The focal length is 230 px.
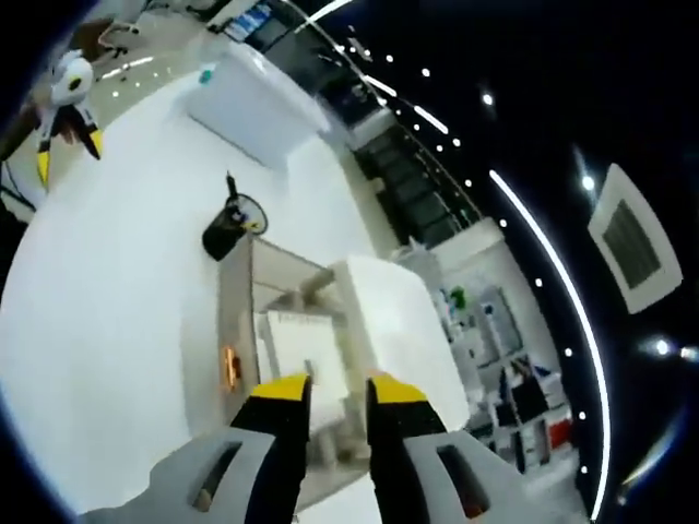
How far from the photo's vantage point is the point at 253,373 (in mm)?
130

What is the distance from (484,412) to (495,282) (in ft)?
9.737

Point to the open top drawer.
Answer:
(297, 341)

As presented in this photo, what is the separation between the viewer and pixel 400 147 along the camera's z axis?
5.063 meters

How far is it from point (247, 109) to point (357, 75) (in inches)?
260.50

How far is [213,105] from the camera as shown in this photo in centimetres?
44.1

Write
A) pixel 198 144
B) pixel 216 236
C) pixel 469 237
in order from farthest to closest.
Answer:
pixel 469 237
pixel 198 144
pixel 216 236

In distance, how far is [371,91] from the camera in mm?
4864

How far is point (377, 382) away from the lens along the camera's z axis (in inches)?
3.94

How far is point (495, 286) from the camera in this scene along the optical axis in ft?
14.131

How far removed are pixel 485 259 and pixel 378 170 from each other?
10.958 ft

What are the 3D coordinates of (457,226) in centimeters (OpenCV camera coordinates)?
(257.7, -98.4, 474.4)

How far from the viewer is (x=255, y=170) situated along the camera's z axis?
61.8 centimetres

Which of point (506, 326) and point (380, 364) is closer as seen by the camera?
point (380, 364)

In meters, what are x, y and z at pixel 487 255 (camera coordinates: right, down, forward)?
(3.315, -0.321, 4.583)

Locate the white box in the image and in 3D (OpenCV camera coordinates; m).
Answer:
[246,104], at (-0.262, -0.449, 0.469)

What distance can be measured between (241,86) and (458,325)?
10.176 feet

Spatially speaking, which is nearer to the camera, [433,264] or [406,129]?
[433,264]

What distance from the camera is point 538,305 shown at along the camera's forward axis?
356.4 centimetres
